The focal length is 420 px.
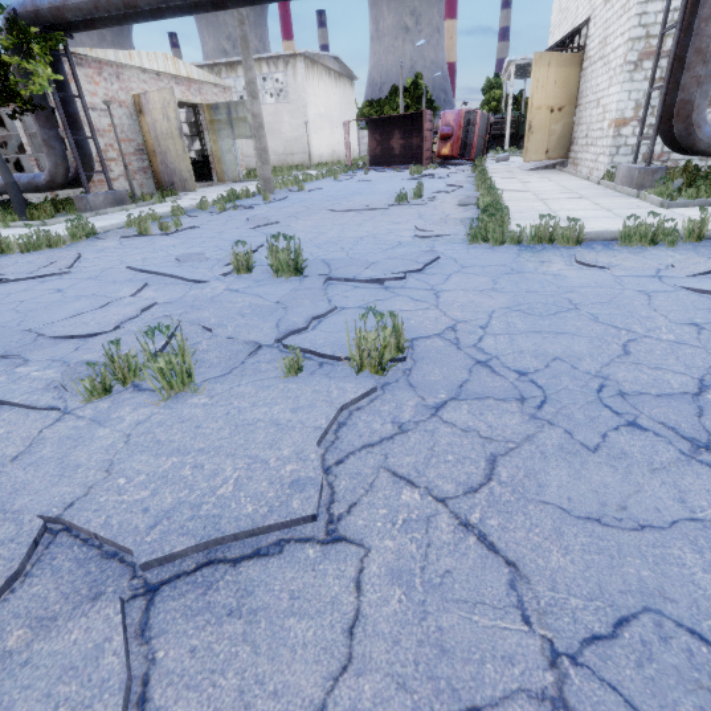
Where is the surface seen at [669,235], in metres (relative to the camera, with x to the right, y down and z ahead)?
(4.11, -1.56, 5.51)

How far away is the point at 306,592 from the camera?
57.9 inches

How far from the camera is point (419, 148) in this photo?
93.9ft

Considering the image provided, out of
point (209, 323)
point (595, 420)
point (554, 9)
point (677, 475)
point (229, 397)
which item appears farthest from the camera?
point (554, 9)

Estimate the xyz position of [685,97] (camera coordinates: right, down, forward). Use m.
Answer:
(7.11, -5.54, 9.21)

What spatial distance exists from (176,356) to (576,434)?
2.38 m

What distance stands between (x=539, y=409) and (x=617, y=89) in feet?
50.2

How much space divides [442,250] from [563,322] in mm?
2977

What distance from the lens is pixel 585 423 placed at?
7.35 feet

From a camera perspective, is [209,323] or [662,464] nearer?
[662,464]

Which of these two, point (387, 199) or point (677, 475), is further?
point (387, 199)

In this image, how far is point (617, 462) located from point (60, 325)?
4.76 metres

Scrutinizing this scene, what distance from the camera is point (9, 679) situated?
4.01ft

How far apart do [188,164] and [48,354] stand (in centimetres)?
1762

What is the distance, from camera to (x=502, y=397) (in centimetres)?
253

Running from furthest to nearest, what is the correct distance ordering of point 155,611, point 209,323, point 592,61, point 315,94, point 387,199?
point 315,94
point 592,61
point 387,199
point 209,323
point 155,611

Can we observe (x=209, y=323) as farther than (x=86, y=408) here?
Yes

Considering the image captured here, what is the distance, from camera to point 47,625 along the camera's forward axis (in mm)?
1440

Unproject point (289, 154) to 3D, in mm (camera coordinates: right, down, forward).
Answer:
(-5512, -16789, 36566)

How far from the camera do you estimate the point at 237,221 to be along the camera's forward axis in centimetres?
1040

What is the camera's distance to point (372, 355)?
2884 millimetres

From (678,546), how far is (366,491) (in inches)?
48.1

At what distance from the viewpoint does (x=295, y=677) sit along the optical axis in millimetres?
1225
